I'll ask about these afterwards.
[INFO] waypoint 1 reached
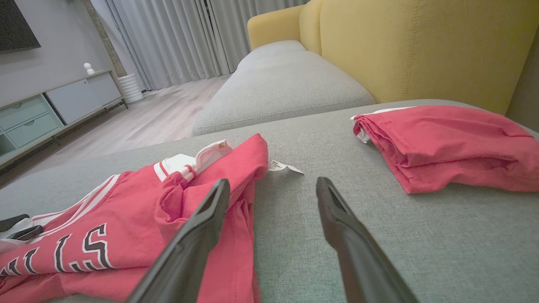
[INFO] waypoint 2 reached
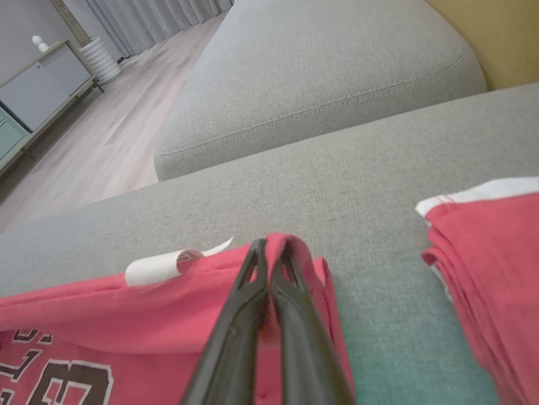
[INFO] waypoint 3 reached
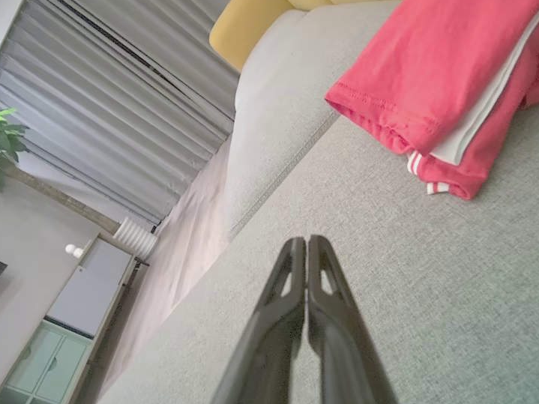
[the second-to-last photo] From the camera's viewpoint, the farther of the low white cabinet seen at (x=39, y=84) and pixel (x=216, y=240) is the low white cabinet seen at (x=39, y=84).
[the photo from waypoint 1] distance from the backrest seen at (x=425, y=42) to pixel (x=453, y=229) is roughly 46.5 centimeters
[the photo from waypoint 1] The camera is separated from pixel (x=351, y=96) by 58.8 centimeters.
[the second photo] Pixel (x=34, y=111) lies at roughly 200.4 centimeters from the camera.
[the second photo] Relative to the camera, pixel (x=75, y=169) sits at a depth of 159.6 centimeters.
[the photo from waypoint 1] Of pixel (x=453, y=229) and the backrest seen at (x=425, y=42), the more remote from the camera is the backrest seen at (x=425, y=42).
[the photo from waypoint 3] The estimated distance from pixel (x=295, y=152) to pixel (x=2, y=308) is 271.8 centimeters.
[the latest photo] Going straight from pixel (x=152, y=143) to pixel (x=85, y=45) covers 100.6 centimeters.
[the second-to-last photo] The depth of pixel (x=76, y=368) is 17.1 centimeters.
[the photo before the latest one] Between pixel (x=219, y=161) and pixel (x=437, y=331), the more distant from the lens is pixel (x=219, y=161).
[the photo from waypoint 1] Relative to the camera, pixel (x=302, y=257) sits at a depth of 16.6 centimeters.
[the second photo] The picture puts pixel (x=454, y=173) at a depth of 19.4 centimeters.
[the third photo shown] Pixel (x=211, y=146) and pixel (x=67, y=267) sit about 172.8 centimeters from each other.
